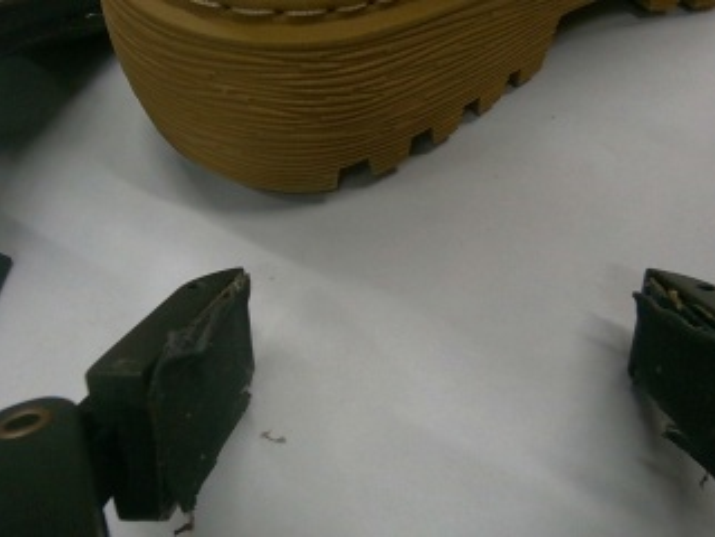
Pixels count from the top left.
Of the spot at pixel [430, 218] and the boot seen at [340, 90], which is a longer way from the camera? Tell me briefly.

The spot at pixel [430, 218] is farther.

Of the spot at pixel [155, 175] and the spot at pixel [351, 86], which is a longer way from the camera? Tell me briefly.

The spot at pixel [155, 175] is farther.

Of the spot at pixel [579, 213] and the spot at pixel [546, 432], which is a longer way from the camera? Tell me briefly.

The spot at pixel [579, 213] is farther.

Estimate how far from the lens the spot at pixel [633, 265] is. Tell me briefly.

I'd estimate 4.3in.

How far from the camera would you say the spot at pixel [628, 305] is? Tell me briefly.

Close to 4.1in.

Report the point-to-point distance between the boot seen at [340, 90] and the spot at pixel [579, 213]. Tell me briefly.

roughly 2.6in

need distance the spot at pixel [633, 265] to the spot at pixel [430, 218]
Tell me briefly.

Looks like 2.0in.

